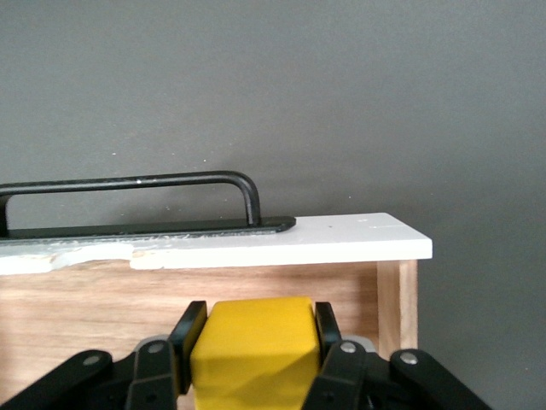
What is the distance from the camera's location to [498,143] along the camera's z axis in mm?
317

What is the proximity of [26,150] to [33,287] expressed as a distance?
0.174m

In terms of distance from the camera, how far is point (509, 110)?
0.312 metres

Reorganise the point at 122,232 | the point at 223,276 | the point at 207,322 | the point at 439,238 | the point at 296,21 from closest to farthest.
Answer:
1. the point at 207,322
2. the point at 122,232
3. the point at 223,276
4. the point at 296,21
5. the point at 439,238

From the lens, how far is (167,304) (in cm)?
22.8

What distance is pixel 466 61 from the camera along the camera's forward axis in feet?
1.006

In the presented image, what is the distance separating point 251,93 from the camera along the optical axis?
1.038 feet

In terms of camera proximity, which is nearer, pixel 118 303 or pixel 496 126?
pixel 118 303

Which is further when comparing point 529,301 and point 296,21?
point 529,301

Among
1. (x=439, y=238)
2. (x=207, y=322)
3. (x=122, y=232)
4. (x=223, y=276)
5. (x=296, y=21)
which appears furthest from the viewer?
(x=439, y=238)

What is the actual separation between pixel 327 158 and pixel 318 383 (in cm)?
25.6

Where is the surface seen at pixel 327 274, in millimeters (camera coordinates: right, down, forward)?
(35, 46, 222)

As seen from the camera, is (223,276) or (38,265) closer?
(38,265)

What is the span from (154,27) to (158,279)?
0.237 metres

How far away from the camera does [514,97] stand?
31.0 cm

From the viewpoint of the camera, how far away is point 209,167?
32.9cm

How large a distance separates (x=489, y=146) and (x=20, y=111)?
463 millimetres

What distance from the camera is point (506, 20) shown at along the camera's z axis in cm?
30.0

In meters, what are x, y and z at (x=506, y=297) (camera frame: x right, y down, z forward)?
(0.241, 0.095, 0.341)

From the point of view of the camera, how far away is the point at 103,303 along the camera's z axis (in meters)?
0.229

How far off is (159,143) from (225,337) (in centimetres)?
24.6

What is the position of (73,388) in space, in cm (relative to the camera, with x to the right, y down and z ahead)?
(-5.8, 5.3, 9.5)

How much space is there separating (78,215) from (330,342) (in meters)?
0.316
